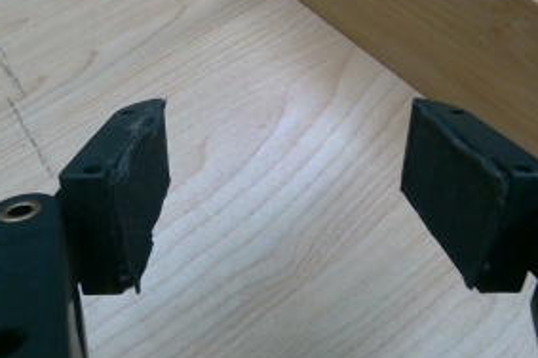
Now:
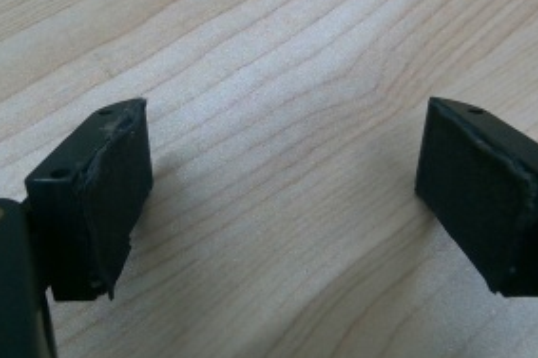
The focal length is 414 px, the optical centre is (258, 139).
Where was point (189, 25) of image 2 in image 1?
[166, 221]
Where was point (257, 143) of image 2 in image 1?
[210, 310]
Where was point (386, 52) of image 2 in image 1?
[299, 234]
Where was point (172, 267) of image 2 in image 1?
out of view
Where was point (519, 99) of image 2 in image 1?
[390, 266]
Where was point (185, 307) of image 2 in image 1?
out of view
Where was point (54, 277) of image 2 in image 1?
on the gripper
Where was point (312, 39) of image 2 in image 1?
[249, 227]
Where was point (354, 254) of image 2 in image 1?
out of view
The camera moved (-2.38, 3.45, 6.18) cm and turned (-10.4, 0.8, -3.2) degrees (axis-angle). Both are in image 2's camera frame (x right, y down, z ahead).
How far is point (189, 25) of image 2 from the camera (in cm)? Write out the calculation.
Same point in image 1: (166, 221)
Lens distortion: small
Corrected for the turn = (166, 221) rotated by (10.4, -0.8, 3.2) degrees = (159, 140)
Shift in y = 140 - 25 = 115 px
Pixels from centre = 140 - 139 = 1 px
Depth = (focal length * move down - pixels from centre * move ahead) / shift = (414 * 3.45 - 1 * 6.18) / 115 = (1428.3 - 6.18) / 115 = 1422.12 / 115 = 12.4 cm
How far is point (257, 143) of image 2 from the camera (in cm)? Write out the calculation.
Same point in image 1: (210, 310)
Lens distortion: small
Corrected for the turn = (210, 310) rotated by (10.4, -0.8, 3.2) degrees = (200, 225)
Shift in y = 225 - 143 = 82 px
Pixels from centre = 225 - 139 = 86 px
Depth = (focal length * move down - pixels from centre * move ahead) / shift = (414 * 3.45 - 86 * 6.18) / 82 = (1428.3 - 531.48) / 82 = 896.82 / 82 = 10.9 cm
